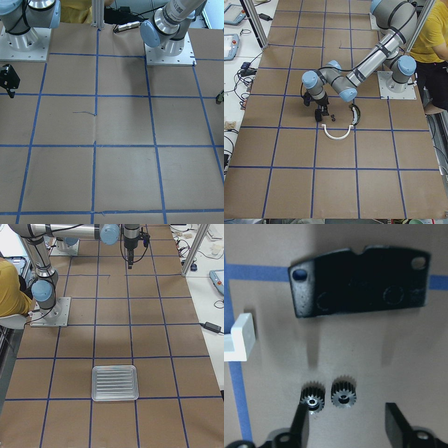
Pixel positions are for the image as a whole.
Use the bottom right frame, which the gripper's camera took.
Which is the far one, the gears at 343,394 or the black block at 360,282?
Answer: The gears
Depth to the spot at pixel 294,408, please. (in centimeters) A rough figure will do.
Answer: 20 centimeters
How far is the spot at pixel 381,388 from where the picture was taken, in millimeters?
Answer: 192 millimeters
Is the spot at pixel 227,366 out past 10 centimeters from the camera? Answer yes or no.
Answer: Yes
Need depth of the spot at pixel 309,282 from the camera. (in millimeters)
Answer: 139 millimeters
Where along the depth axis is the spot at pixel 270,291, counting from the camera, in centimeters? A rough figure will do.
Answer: 15 centimeters
